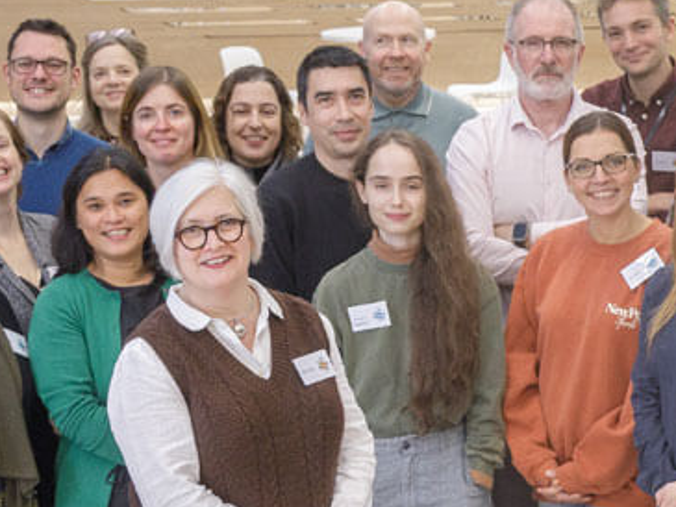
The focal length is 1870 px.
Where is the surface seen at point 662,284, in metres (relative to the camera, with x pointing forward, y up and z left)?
(3.26, -0.05, -0.57)

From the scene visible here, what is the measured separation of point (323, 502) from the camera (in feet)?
9.70

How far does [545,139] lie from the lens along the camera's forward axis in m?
4.25

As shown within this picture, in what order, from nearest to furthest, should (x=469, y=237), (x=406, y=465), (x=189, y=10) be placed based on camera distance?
(x=406, y=465) → (x=469, y=237) → (x=189, y=10)

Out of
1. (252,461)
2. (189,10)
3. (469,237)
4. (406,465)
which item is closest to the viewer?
(252,461)

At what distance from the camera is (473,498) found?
3.45 meters

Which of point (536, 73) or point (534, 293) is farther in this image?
point (536, 73)

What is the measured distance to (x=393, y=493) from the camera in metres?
3.43

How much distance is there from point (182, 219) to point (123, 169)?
490 mm

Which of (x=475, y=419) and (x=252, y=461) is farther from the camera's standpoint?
(x=475, y=419)

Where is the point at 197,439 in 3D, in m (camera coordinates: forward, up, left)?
(2.84, -0.28, 0.21)

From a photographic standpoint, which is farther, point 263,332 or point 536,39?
point 536,39

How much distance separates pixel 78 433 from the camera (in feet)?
10.7

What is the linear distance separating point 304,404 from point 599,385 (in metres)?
0.74

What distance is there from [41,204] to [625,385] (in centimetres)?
168

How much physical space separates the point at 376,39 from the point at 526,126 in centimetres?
52

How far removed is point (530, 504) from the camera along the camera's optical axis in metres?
3.67

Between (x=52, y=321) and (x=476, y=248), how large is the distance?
1051mm

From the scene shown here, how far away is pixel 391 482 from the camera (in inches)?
135

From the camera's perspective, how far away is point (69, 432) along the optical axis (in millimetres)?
3267

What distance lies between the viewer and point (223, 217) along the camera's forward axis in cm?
288

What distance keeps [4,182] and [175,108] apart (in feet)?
1.67

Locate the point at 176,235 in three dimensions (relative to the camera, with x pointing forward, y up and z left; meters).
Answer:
(2.88, 0.03, 0.24)
